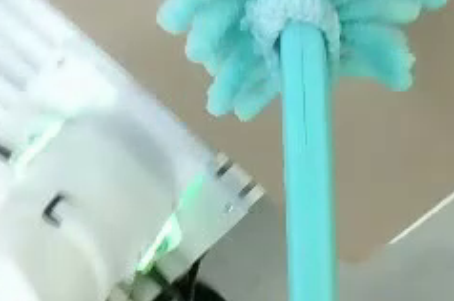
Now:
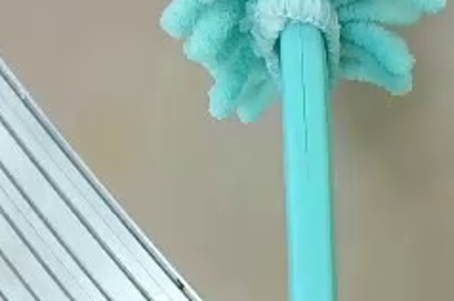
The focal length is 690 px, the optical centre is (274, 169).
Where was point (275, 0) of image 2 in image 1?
moved
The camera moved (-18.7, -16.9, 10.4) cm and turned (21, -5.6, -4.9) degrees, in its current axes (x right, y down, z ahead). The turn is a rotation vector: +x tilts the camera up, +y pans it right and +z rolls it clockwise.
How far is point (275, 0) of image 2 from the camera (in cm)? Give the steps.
In image 1: it moved, so can't triangulate
Estimated depth ~ 14.1 cm
